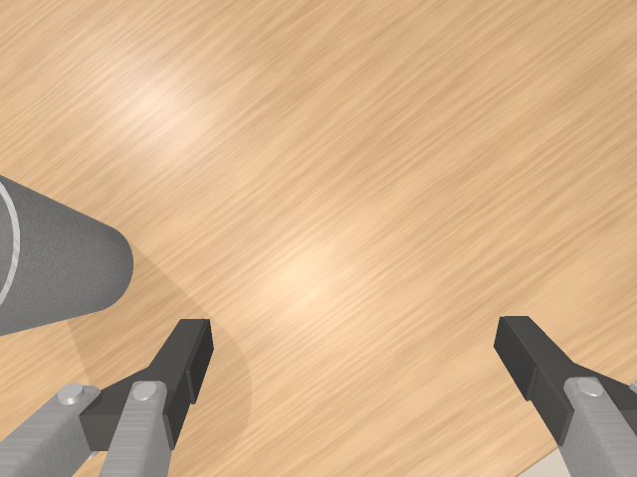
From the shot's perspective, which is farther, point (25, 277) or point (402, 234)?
point (402, 234)

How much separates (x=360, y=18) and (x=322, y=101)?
63 millimetres

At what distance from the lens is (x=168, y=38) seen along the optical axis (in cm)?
29.9

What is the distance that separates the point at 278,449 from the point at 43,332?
17.8 cm

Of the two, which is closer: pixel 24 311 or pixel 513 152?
pixel 24 311

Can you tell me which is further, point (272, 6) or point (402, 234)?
point (272, 6)

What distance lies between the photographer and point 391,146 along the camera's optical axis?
0.27 meters

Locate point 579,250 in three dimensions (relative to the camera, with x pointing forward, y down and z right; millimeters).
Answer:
(240, 7, 151)

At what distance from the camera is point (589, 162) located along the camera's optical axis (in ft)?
0.81

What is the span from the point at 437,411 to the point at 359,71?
218 millimetres

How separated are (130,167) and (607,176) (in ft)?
1.00

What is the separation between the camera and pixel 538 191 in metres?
0.25

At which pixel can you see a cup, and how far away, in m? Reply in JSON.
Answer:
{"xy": [55, 260], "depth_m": 0.200}

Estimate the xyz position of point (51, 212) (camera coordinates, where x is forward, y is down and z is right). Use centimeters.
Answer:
(20.7, -1.3, -13.3)

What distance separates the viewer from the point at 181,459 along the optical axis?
0.26m

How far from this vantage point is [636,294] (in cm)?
23.3

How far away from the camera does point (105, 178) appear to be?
0.29m

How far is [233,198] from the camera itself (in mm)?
276
